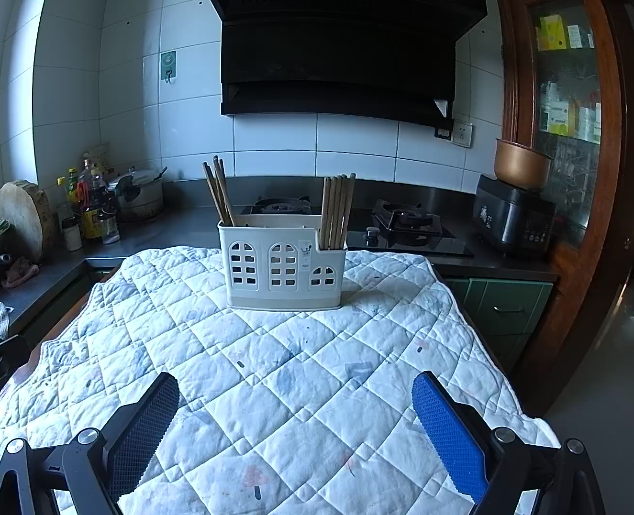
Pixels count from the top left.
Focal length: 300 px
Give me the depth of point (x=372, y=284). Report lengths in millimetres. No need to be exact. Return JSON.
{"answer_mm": 575}
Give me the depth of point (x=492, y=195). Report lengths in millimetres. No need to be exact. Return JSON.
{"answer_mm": 877}
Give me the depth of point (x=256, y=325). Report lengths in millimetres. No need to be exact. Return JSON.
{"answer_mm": 438}
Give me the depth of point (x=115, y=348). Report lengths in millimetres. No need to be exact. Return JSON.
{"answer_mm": 353}
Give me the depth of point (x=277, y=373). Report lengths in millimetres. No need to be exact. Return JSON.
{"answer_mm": 347}
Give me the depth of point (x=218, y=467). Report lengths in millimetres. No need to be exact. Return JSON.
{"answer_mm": 218}
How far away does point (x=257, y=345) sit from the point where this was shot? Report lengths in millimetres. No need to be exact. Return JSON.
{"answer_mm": 395}
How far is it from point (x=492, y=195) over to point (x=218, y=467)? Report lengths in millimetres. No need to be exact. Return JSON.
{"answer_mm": 1050}
